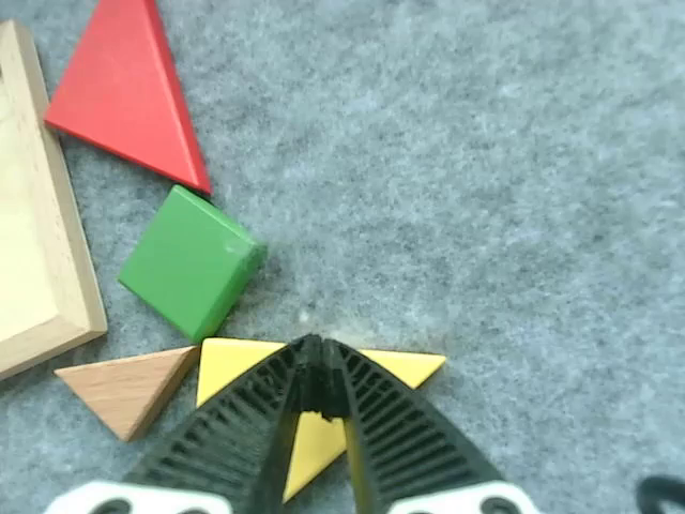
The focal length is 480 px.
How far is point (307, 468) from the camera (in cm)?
12.3
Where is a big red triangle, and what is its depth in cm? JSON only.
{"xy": [118, 101], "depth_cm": 15.7}
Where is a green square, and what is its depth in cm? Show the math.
Position in the image: (194, 261)
Edges: (160, 312), (224, 214)
Size in pixels = √((224 − 160)² + (312 − 214)²) = 117 px
Real size ≈ 3.5 cm
Depth = focal length × real size ÷ size in pixels = 480 × 3.5 ÷ 117 = 14.4 cm
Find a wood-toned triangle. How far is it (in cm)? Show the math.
Position in the image: (126, 391)
Edges: (126, 358), (140, 436)
Size in pixels = √((140 − 126)² + (436 − 358)²) = 79 px
Real size ≈ 2.4 cm
Depth = focal length × real size ÷ size in pixels = 480 × 2.4 ÷ 79 = 14.6 cm
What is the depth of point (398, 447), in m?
0.086
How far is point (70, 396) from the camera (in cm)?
15.6
